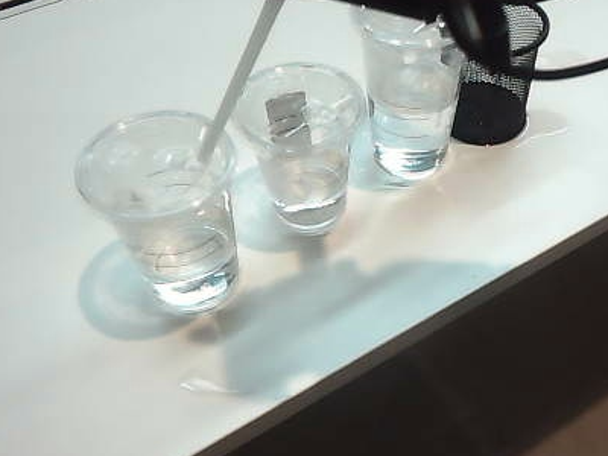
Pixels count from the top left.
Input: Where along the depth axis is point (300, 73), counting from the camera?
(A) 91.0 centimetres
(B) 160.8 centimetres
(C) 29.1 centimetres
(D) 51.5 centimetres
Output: D
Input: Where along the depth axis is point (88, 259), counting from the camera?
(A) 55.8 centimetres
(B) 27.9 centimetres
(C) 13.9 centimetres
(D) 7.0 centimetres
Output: A
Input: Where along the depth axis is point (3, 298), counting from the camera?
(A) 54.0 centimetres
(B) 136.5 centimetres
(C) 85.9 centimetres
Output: A
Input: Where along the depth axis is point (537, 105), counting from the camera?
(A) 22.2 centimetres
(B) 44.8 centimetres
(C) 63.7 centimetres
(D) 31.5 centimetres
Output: C
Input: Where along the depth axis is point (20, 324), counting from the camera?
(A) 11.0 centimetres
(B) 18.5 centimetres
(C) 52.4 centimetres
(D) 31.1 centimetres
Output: C
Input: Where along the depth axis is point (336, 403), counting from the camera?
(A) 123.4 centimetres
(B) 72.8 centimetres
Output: A
